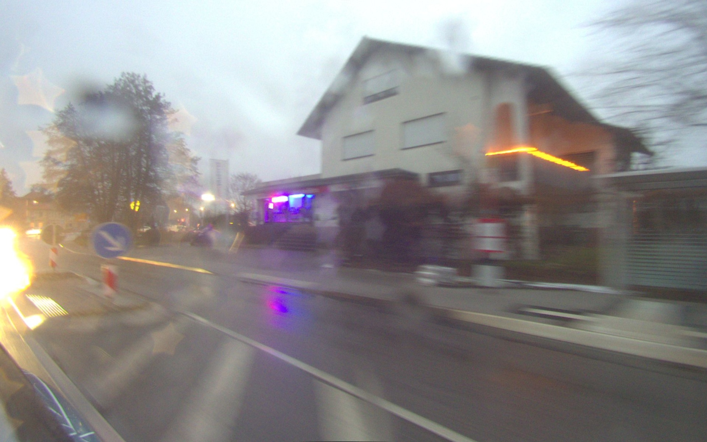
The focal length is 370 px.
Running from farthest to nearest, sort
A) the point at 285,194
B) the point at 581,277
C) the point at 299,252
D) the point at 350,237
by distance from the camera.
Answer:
the point at 285,194 → the point at 299,252 → the point at 350,237 → the point at 581,277

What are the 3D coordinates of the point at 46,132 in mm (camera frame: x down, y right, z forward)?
(-9572, -33770, 41224)

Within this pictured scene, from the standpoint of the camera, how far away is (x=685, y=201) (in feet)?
26.4

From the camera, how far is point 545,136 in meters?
20.8

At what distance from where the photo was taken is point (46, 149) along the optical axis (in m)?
41.1

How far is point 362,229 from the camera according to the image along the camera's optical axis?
14.9 m

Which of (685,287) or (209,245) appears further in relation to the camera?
(209,245)

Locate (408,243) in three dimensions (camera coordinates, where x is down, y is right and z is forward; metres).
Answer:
(0.86, 2.28, 13.72)

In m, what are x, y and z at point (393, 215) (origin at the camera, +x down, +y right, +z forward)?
(-0.15, 1.67, 13.36)

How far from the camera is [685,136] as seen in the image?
33.3 feet

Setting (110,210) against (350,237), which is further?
(110,210)

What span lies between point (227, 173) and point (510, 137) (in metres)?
18.0

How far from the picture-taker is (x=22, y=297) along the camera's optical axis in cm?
810

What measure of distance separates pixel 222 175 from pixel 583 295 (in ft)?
74.0

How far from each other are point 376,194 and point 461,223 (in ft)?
10.3

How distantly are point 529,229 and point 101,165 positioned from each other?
34.8 metres

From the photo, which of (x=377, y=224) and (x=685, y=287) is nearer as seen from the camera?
(x=685, y=287)

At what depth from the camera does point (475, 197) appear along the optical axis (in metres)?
9.46

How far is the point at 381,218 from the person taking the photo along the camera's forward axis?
45.0 feet

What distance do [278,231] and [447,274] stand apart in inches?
587

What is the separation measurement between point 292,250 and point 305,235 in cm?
142

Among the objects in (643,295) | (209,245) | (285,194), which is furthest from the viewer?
(209,245)

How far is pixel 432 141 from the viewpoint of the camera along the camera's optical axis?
56.4 ft
